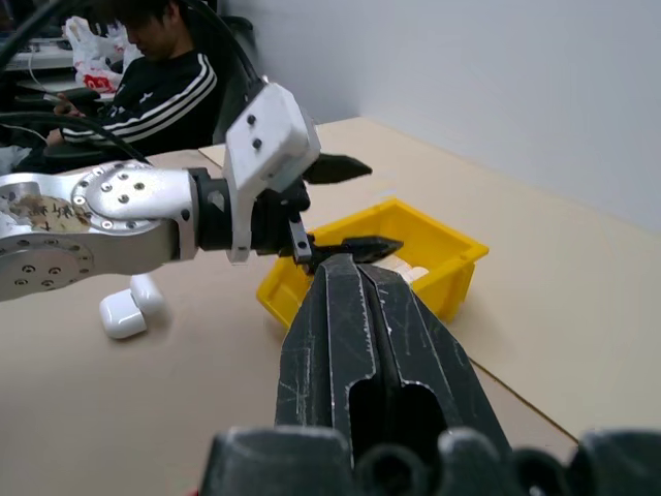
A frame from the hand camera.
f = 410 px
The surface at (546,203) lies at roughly 61.8cm from the camera.
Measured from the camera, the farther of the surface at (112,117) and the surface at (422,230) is the surface at (112,117).
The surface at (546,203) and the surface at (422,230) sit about 31.9cm from each other.
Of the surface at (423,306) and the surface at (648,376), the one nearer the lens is the surface at (423,306).
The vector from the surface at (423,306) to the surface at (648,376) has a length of 38.7cm.
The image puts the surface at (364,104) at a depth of 93.3cm.
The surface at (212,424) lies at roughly 29.2cm from the camera.
